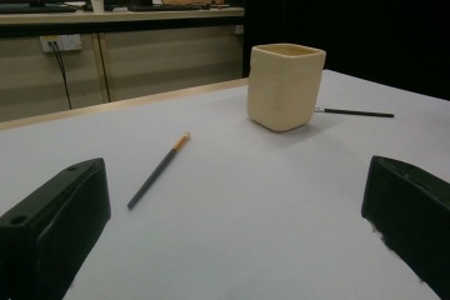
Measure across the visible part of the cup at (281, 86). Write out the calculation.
Real size: about 9.8 cm
Opposite edges: (249, 83), (318, 91)
Apparent size = sqrt((318 - 249)^2 + (91 - 83)^2) = 69 px
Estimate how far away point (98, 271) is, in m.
0.195
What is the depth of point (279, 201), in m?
0.266
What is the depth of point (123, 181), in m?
0.288
